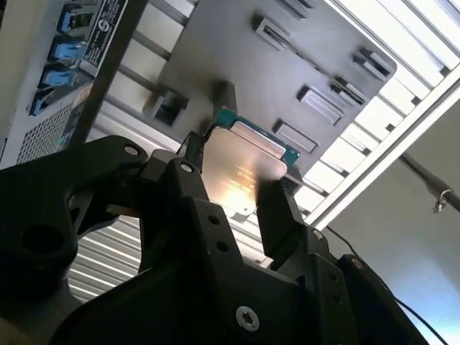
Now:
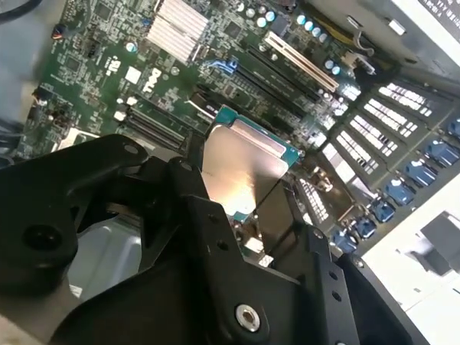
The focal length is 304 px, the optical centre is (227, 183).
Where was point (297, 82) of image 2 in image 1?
out of view
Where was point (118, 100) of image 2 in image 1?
out of view
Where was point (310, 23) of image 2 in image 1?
out of view
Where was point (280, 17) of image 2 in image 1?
out of view
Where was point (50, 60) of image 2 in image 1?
out of view
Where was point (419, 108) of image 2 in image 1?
out of view
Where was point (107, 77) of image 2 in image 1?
out of view
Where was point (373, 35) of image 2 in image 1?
out of view
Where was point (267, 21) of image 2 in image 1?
out of view
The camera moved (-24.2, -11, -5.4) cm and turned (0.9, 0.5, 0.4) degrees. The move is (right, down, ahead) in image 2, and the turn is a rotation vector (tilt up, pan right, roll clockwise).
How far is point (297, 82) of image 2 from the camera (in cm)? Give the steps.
Same point in image 1: out of view, so can't triangulate
Depth by eye ≈ 30.5 cm
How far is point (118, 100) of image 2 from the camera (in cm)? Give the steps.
Same point in image 1: out of view, so can't triangulate
Depth by eye ≈ 30.4 cm
